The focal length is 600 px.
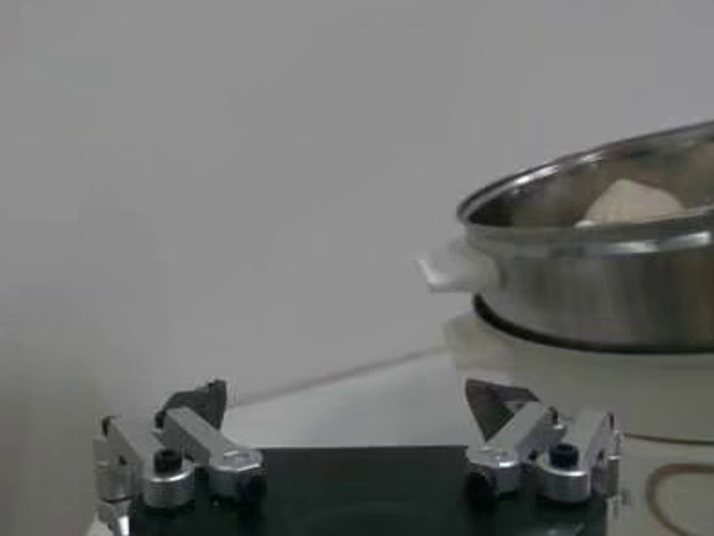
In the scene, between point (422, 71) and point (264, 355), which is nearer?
point (422, 71)

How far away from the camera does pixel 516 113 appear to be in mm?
702

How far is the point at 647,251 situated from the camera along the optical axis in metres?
0.31

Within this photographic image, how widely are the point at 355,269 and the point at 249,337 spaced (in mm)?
158

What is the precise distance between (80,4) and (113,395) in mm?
479

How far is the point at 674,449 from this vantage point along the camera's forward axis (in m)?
0.34

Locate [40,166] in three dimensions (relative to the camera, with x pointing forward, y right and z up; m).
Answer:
(0.692, -0.383, 0.123)

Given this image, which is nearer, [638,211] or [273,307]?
[638,211]

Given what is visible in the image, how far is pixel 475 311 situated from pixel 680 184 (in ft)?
0.76

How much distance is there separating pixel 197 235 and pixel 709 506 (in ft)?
1.86

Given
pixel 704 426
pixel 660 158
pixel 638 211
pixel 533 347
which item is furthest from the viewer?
pixel 660 158

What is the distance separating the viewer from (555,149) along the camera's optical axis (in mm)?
714

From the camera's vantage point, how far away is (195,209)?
71.2 centimetres

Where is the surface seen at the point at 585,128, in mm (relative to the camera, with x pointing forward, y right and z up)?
(709, 265, 163)

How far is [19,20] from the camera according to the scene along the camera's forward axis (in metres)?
0.65

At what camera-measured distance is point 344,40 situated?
0.68 m

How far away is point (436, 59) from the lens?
684 mm
